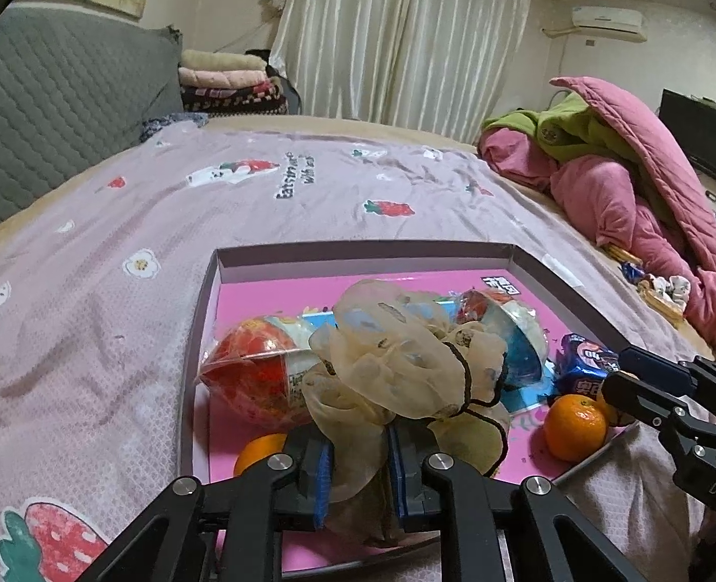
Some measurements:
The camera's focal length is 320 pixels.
- Is the pink floor at <300, 290> further away from the camera than the spot at pixel <107, 358>? Yes or no?
- yes
- Estimate the distance from the camera to the lilac strawberry-print bedspread at <111, 274>. Give it in millimeters. No need to be exact.
- 210 mm
- Which of the spot at pixel <395, 538> and the spot at pixel <294, 83> is at the front, depth-wise?
- the spot at pixel <395, 538>
- How far is the spot at pixel <559, 343> to the pink floor at <300, 290>? Give it in millimeters. No need to be exact.
- 218 mm
- So how far is the lilac strawberry-print bedspread at <111, 274> from the spot at pixel <142, 185>? Give it in millimeters. No need to be exact.
- 273 mm
- Need the closer of the spot at pixel <142, 185> and the spot at pixel <605, 415> to the camera.
- the spot at pixel <605, 415>
